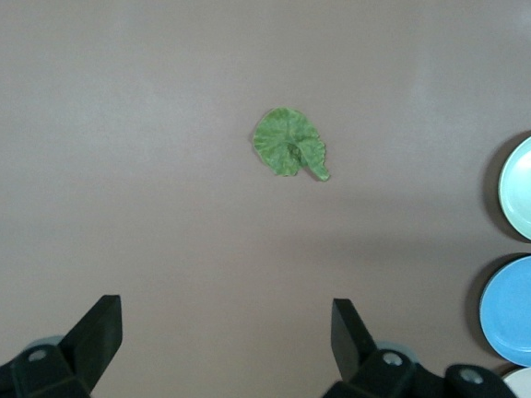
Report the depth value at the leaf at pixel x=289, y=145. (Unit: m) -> Maybe 0.612 m.
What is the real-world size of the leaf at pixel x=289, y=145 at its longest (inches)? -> That's around 5.9 in.
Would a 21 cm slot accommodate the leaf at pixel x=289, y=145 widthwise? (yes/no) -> Yes
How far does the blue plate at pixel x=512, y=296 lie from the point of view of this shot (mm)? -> About 616 mm.
